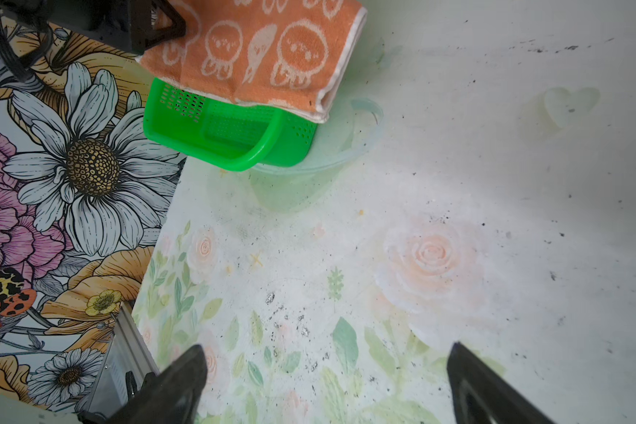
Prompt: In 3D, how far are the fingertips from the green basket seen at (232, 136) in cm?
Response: 43.6 centimeters from the fingertips.

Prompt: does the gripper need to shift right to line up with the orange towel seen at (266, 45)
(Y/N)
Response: N

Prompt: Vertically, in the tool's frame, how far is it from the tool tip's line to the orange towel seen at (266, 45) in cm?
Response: I'd say 12.4 centimeters up.

